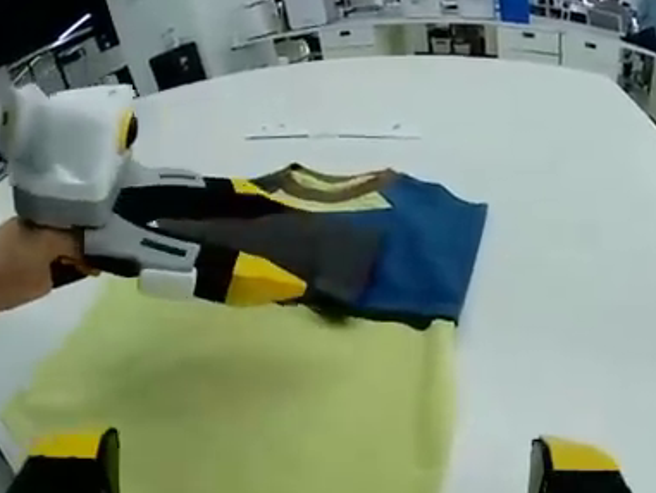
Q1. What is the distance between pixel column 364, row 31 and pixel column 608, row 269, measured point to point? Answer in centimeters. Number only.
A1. 226.5

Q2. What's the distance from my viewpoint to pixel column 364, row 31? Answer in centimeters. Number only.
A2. 203.0

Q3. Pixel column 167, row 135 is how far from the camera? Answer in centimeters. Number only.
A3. 74.9

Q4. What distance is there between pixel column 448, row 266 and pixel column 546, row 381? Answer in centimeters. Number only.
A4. 11.8

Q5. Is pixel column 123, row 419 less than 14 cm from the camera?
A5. no

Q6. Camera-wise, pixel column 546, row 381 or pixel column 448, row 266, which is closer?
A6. pixel column 546, row 381

